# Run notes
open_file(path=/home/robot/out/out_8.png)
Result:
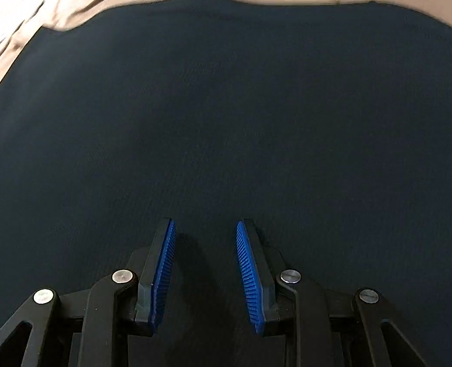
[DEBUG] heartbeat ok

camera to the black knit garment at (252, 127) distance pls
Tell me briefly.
Looks like 14.2 centimeters.
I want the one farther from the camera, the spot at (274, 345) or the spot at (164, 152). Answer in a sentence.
That would be the spot at (164, 152).
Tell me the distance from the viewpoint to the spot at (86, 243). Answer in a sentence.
It's 13.2 centimeters away.
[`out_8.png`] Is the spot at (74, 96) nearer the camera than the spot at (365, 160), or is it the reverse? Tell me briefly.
The spot at (365, 160), I think.
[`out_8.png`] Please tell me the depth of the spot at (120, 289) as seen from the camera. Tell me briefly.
Close to 7.5 centimeters.
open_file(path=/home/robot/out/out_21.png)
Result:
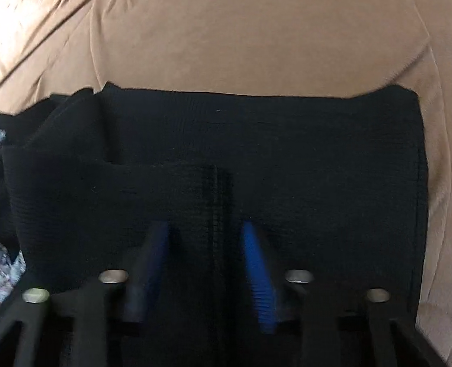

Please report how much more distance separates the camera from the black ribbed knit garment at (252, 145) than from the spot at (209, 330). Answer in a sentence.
The black ribbed knit garment at (252, 145) is 2.7 centimeters farther back.
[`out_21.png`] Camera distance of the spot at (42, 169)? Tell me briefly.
Close to 13.0 centimeters.
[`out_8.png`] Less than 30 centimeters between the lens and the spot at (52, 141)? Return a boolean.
true
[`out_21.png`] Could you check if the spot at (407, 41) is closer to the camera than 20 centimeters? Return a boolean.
true
